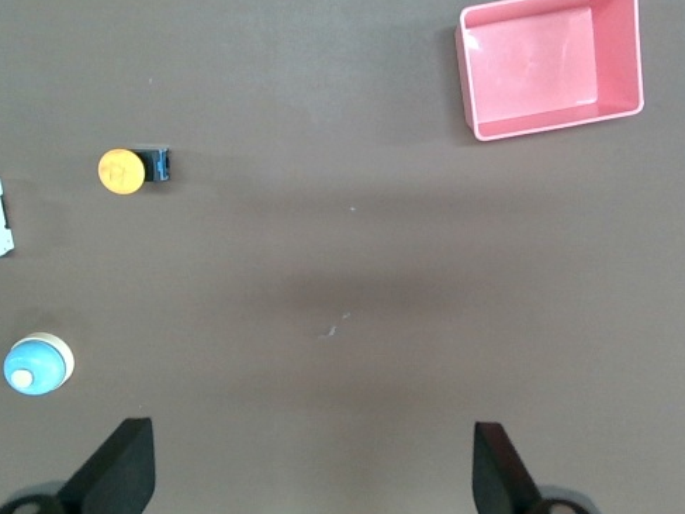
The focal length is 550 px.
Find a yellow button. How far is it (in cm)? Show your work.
Pixel: (121, 171)
Edge pixels: (99, 171), (144, 171)
Apparent size = 144 − 99 = 45 px
Physical size ≈ 3.8 cm
Depth = focal length × physical size / apparent size = 550 × 3.8 / 45 = 46.4 cm
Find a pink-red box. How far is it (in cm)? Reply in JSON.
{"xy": [550, 59], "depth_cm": 51.4}
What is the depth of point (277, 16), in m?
0.507
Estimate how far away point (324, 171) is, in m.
0.542
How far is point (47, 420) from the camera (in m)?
0.610
